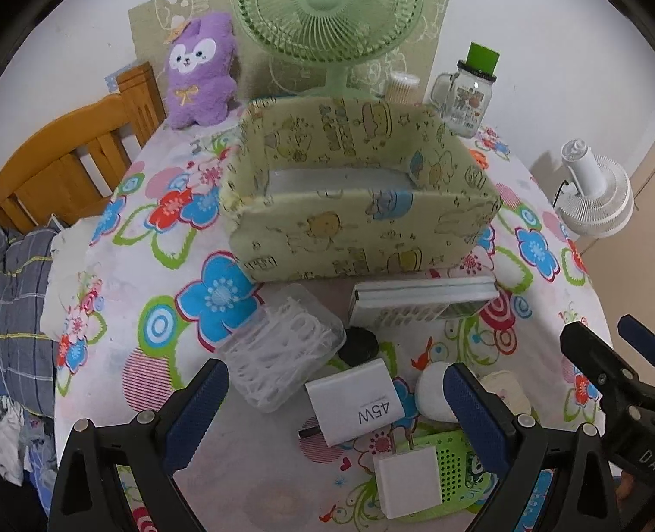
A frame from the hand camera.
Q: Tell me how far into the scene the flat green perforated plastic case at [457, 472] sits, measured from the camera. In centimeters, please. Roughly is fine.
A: Around 14 cm.
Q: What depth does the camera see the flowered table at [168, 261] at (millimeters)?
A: Depth: 234 mm.
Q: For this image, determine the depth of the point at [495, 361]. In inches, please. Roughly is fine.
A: I'd say 8 in.
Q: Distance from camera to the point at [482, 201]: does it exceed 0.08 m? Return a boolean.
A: True
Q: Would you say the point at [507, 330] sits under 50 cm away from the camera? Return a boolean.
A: True
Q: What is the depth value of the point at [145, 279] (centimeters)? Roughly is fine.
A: 22 cm.
